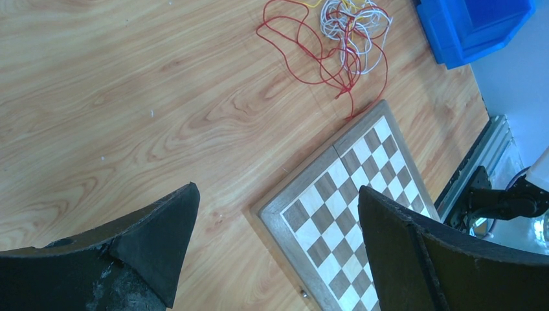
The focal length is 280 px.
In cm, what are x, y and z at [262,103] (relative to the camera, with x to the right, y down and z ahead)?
(-2.2, -7.0, 36.2)

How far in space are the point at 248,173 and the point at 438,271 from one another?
0.929 ft

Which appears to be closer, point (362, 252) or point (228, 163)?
point (228, 163)

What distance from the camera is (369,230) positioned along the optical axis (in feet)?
0.425

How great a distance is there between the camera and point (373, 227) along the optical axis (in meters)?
0.125

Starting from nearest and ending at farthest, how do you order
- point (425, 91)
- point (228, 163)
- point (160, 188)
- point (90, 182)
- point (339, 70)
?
point (90, 182) → point (160, 188) → point (228, 163) → point (339, 70) → point (425, 91)

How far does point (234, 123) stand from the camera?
339mm

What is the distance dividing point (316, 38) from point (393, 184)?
259mm

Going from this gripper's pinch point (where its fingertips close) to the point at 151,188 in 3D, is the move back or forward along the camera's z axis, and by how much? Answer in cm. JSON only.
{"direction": "forward", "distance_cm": 13.8}

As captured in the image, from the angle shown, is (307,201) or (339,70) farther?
(339,70)

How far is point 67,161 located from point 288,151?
242 mm

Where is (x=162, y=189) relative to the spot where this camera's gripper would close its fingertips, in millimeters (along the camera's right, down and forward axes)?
(-122, 15, 143)

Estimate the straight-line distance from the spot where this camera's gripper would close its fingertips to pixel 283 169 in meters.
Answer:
0.224

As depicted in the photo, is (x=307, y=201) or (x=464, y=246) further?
(x=307, y=201)

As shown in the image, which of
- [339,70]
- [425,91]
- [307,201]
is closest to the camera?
[307,201]

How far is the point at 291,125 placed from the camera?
383 mm

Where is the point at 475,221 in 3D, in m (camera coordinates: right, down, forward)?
(0.428, 0.138, 0.605)

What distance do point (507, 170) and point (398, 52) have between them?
50.3cm

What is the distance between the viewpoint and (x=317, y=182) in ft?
1.214

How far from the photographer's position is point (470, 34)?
2.138ft

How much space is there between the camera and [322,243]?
1.212 feet

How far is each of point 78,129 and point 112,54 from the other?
0.265 ft

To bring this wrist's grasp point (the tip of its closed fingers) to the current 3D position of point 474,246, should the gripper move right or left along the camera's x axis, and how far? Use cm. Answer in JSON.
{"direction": "right", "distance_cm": 5.4}

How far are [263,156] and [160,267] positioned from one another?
26.2 cm

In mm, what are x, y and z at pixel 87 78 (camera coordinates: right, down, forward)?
(-182, -75, 263)

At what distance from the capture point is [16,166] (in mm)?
233

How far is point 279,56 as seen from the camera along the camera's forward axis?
0.379 m
